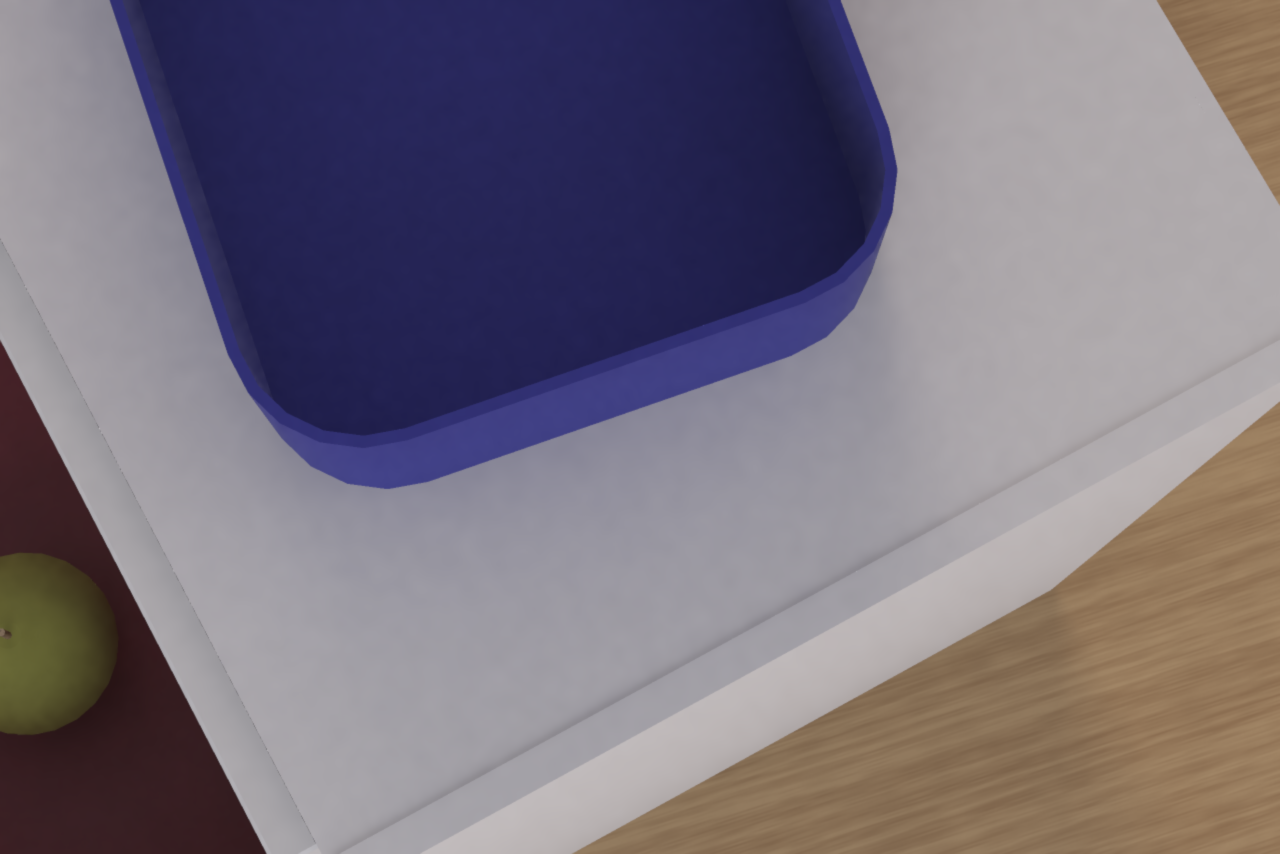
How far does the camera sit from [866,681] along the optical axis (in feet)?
3.48

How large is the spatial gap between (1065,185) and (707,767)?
1.346ft

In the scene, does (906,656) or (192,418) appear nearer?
(192,418)

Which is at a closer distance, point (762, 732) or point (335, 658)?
point (335, 658)

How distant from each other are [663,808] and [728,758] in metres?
0.09

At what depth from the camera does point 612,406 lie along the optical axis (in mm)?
656

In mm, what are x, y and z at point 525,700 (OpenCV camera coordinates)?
(-26, 62, 659)

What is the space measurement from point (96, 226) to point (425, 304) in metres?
0.08

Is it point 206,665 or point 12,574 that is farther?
point 12,574

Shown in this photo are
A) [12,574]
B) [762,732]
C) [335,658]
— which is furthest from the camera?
[762,732]

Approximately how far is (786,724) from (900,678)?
0.12 metres

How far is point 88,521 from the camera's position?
3.250 ft

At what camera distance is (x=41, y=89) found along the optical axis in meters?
0.68

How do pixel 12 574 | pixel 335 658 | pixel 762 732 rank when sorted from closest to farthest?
1. pixel 335 658
2. pixel 12 574
3. pixel 762 732

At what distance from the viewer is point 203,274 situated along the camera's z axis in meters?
0.62

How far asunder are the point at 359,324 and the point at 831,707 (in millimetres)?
489

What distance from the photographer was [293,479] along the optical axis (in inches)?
26.30

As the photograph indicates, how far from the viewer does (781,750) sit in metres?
1.15

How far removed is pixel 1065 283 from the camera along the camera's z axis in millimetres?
676

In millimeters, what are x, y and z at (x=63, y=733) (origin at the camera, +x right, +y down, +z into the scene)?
(-195, 104, 978)

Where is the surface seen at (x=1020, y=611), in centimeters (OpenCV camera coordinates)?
(15.3, 7.4, 115.9)

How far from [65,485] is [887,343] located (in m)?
0.41

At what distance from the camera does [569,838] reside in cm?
99.7
